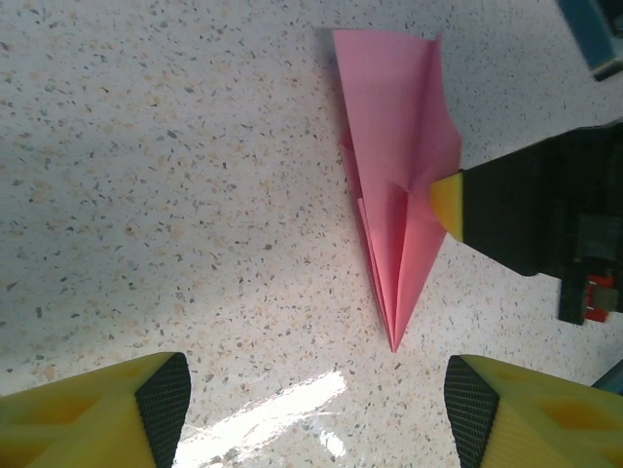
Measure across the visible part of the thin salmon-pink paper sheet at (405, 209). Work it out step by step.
True span ≈ 19.0 cm
Endpoints: (393, 32), (412, 311)
Apparent span = √((412 - 393)² + (311 - 32)²) = 280 px
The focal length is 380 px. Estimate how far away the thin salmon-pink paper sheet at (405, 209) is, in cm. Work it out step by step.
Distance = focal length · true span / apparent span = 380 · 19.0 / 280 = 25.8 cm
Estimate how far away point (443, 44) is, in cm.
29.4
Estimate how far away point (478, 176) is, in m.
0.174
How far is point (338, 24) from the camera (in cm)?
24.7
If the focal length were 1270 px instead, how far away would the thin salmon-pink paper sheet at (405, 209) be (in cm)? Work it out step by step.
Distance = focal length · true span / apparent span = 1270 · 19.0 / 280 = 86.2 cm
